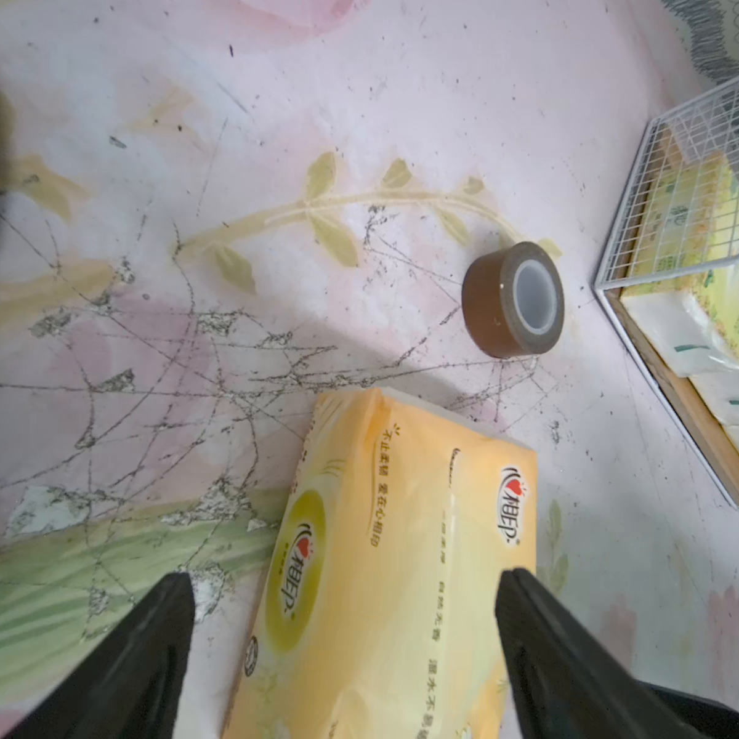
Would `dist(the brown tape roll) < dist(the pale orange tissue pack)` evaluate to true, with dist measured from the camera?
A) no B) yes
A
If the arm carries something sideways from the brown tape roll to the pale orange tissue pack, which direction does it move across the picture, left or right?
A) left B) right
A
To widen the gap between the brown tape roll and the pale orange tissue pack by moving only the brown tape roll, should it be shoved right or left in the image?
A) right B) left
A
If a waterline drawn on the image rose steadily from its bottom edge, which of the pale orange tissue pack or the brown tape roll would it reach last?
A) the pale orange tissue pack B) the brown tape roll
B
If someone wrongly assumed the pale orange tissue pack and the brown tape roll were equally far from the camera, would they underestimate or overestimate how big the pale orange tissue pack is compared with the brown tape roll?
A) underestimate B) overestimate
B
